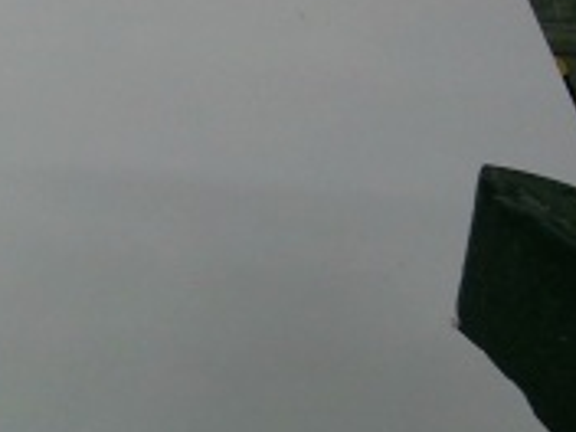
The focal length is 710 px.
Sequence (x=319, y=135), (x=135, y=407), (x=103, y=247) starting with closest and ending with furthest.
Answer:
(x=135, y=407), (x=103, y=247), (x=319, y=135)

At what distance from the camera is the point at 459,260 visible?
195 mm

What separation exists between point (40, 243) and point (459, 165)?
4.74 inches

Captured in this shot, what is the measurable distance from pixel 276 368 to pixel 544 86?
139mm

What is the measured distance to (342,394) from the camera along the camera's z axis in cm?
16.6

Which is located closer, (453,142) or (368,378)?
(368,378)

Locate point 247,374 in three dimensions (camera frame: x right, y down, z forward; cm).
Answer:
(-1.0, 3.5, 16.4)

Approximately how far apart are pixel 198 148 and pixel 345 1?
0.096 m

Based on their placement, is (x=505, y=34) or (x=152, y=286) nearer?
(x=152, y=286)

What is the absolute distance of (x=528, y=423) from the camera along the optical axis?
0.554 feet

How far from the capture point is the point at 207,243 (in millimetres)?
185

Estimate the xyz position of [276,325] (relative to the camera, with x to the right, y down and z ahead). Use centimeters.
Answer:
(-0.3, 2.6, 17.3)

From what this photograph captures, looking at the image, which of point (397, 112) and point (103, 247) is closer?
point (103, 247)

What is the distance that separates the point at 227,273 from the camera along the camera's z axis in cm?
18.1

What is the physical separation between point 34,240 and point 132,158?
39 mm

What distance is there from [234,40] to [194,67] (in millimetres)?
20

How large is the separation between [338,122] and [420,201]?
0.035 meters

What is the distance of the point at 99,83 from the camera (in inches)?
8.63

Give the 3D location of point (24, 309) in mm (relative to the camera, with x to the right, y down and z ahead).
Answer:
(-63, 23, 164)

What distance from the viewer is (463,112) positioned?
0.233 m

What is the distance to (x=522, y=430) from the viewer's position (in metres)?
0.168

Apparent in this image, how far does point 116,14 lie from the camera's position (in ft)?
0.797

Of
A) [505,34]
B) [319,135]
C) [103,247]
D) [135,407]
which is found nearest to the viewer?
[135,407]
